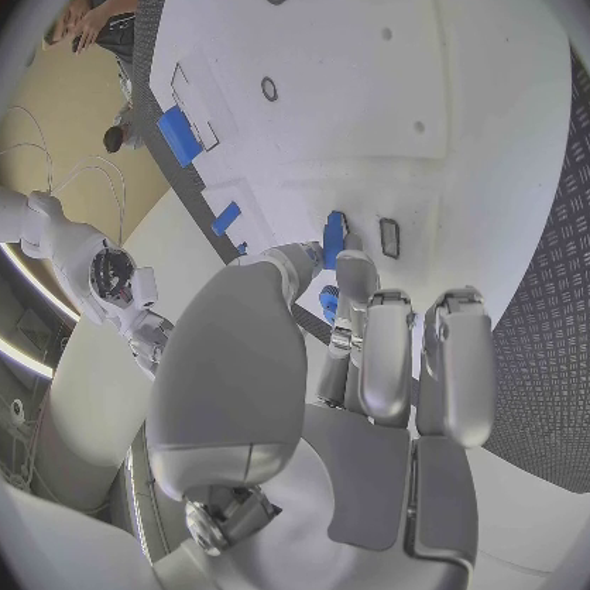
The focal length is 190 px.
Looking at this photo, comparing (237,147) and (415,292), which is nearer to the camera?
(415,292)

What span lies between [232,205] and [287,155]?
0.125 metres

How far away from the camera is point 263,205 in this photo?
210 millimetres

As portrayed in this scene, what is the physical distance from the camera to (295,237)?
201mm

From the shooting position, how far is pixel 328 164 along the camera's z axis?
11.4 centimetres

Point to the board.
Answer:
[434,83]

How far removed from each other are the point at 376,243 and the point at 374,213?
0.019m

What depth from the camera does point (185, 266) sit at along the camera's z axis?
143.9cm

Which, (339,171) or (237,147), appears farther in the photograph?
(237,147)

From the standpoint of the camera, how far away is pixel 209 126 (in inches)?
5.36

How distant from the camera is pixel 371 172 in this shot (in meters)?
0.095

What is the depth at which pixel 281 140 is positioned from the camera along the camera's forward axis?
0.386 feet

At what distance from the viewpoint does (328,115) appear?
0.082 metres

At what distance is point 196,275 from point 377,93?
1.688 m

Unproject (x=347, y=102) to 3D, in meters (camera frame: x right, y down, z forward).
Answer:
(0.024, -0.073, 0.071)

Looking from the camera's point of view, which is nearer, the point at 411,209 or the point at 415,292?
the point at 411,209

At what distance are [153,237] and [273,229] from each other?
60.29 inches

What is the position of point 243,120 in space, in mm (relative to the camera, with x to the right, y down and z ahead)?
(-46, -119, 136)
